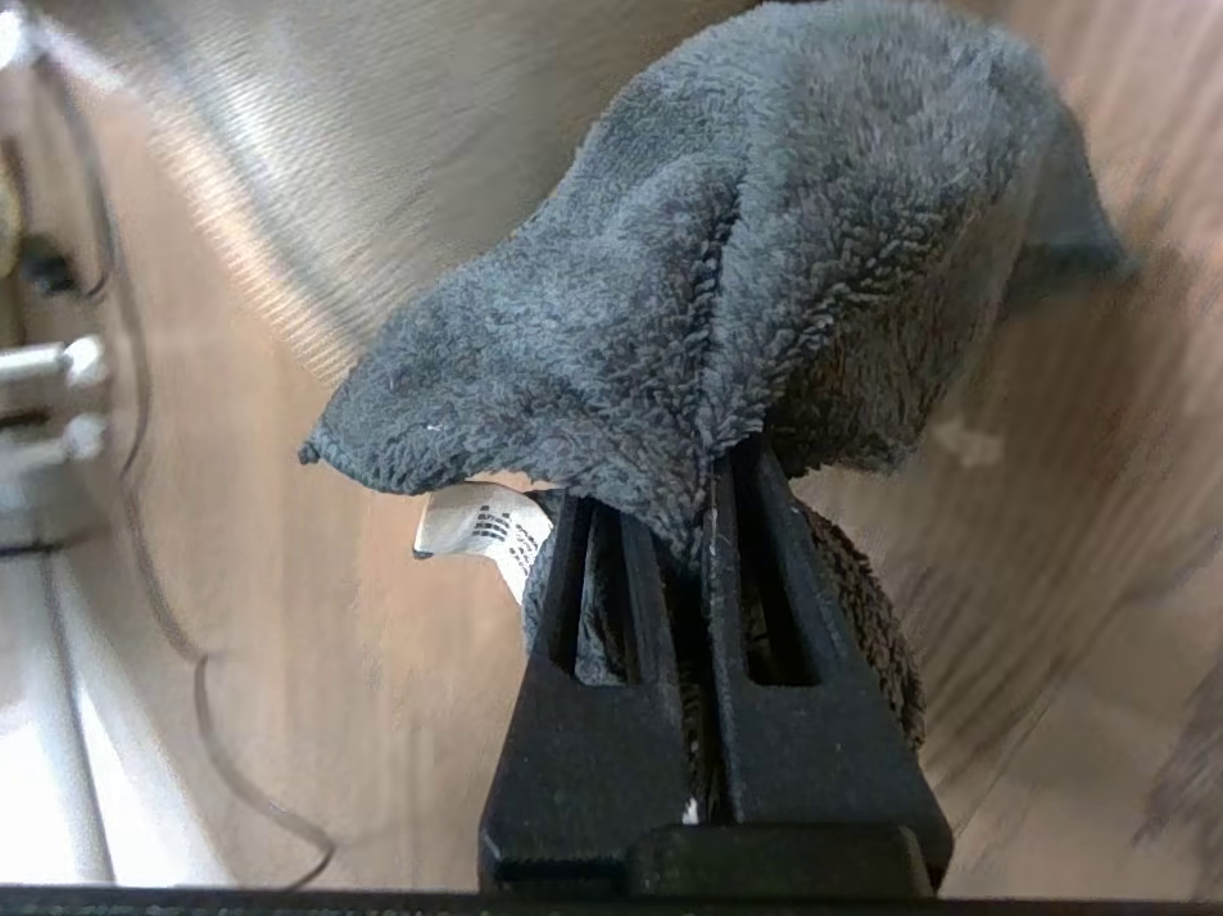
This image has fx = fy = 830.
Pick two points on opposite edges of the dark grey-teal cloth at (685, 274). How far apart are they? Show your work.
Real span ≈ 6.4 cm
Edge pixels: (577, 155), (861, 467)
Apparent span = sqrt((861 - 577)^2 + (467 - 155)^2) = 422 px
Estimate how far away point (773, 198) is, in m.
0.10
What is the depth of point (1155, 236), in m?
0.19
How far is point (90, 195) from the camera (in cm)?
91.9
